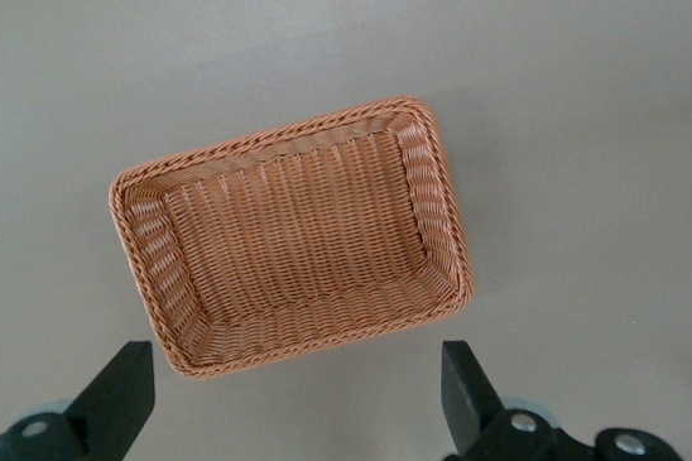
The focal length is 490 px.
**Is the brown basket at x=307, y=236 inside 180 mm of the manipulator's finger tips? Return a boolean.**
False

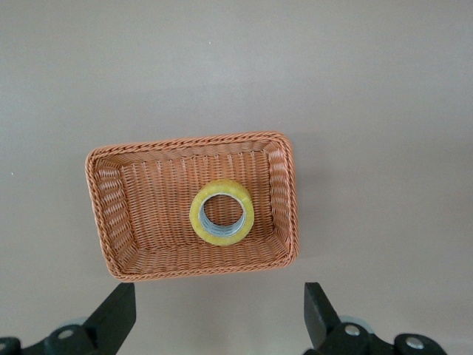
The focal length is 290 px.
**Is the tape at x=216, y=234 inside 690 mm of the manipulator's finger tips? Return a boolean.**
True

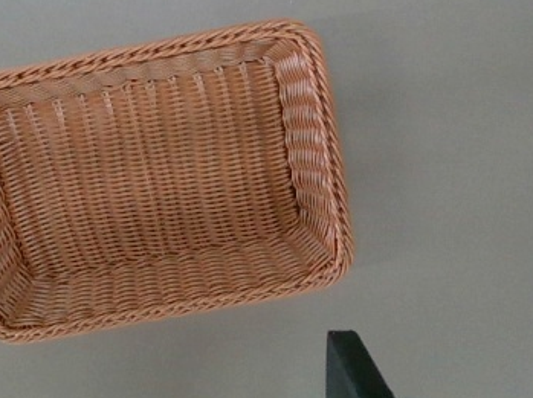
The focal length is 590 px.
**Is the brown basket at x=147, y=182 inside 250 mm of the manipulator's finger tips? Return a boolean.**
False

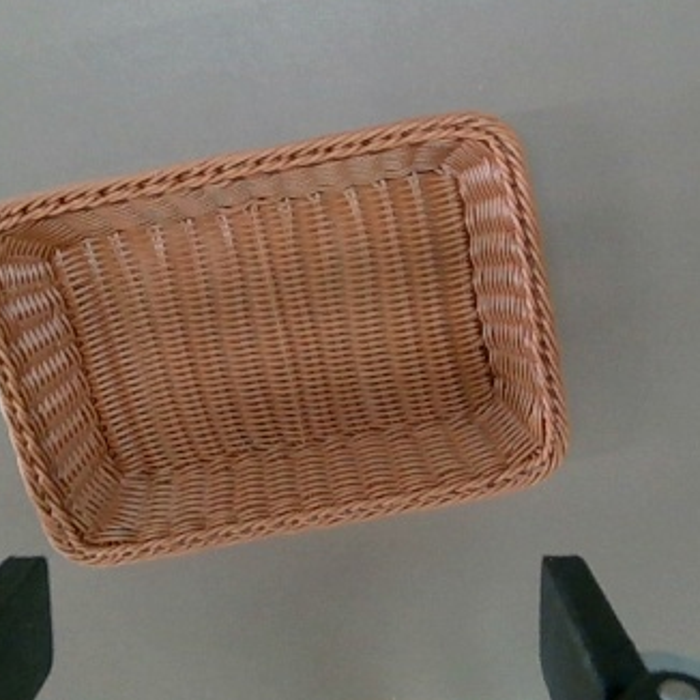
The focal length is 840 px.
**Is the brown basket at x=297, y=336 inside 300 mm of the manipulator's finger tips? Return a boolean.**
False

